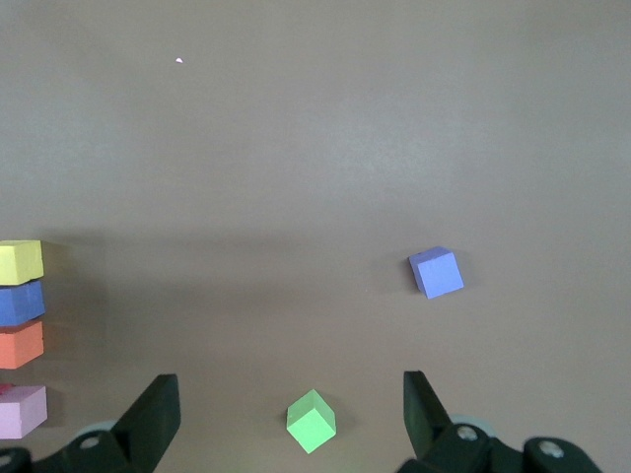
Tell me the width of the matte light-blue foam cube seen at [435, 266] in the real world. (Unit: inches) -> Roughly 2.5 inches
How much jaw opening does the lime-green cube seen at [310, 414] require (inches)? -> Roughly 3.1 inches
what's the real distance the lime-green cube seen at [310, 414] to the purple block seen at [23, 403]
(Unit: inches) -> Roughly 18.9 inches
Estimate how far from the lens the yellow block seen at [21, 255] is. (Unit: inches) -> Roughly 23.7 inches
